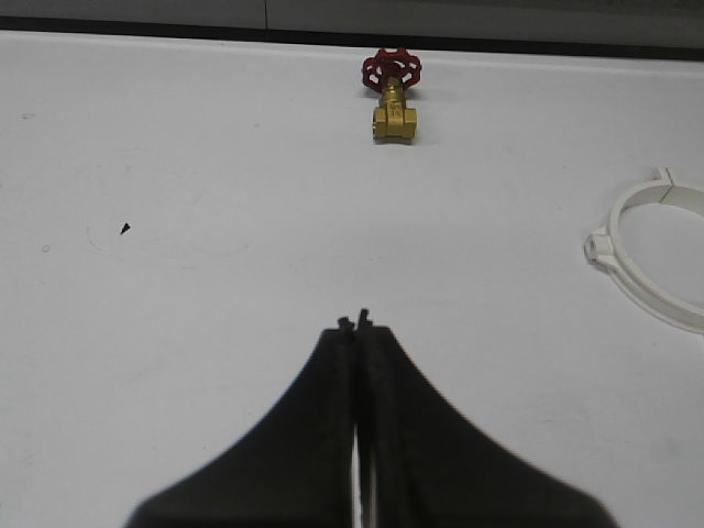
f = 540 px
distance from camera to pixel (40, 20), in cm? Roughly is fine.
52 centimetres

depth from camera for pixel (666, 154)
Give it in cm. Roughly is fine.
46 centimetres

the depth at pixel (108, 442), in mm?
299 millimetres

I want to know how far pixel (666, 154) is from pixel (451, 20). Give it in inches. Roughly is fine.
9 inches

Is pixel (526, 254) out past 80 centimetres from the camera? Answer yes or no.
no

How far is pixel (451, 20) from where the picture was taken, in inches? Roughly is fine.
21 inches

